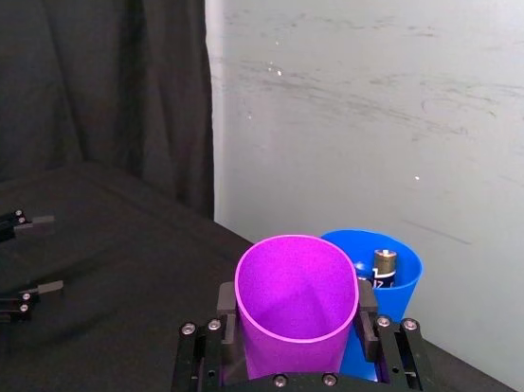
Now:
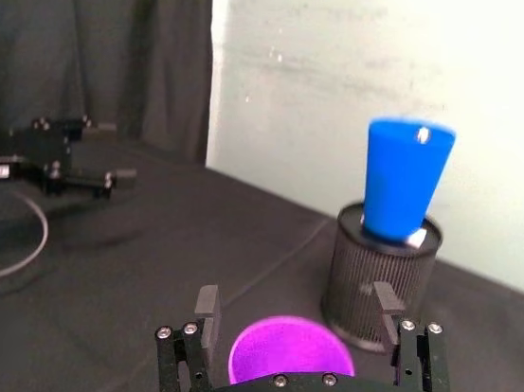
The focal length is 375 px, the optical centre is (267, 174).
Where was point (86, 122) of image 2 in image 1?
[19, 218]
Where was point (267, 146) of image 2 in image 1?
[273, 166]
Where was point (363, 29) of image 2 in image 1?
[365, 41]
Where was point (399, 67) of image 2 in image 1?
[408, 84]
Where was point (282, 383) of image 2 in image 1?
on the gripper
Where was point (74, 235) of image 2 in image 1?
[24, 327]
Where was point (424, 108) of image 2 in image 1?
[438, 130]
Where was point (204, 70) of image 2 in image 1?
[202, 89]
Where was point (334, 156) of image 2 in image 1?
[342, 180]
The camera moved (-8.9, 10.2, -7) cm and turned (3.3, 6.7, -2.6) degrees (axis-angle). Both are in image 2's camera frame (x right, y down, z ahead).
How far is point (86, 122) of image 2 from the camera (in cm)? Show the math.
In image 1: (19, 218)
Lens distortion: small
Corrected for the turn = (19, 218) rotated by (-3.3, -6.7, 2.6) degrees = (-55, 232)
Parallax in x = -55 - 86 = -141 px
Pixels from centre = -55 - 267 = -322 px
Depth = (focal length * move right - pixels from centre * move ahead) / parallax = (375 * (-8.9) - (-322) * (-7)) / (-141) = (-3337.5 - 2254) / (-141) = -5591.5 / (-141) = 39.7 cm
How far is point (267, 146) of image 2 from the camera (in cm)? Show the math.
In image 1: (273, 166)
Lens distortion: small
Corrected for the turn = (273, 166) rotated by (-3.3, -6.7, 2.6) degrees = (229, 187)
Parallax in y = 187 - 146 = 41 px
Pixels from centre = 187 - 174 = 13 px
Depth = (focal length * move down - pixels from centre * move ahead) / parallax = (375 * 10.2 - 13 * (-7)) / 41 = (3825 - (-91)) / 41 = 3916 / 41 = 95.5 cm
